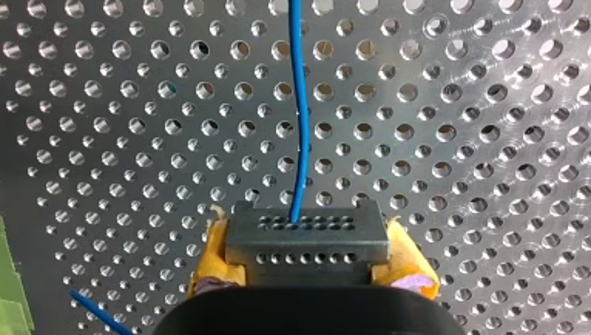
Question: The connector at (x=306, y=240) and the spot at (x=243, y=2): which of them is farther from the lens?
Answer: the spot at (x=243, y=2)

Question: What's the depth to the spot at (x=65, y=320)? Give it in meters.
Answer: approximately 0.327 m

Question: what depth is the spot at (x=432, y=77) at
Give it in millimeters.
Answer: approximately 219 mm

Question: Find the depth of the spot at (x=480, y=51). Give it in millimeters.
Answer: approximately 210 mm

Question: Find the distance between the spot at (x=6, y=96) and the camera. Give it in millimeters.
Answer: approximately 254 mm

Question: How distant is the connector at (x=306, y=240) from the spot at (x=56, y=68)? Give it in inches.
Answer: approximately 7.4 in

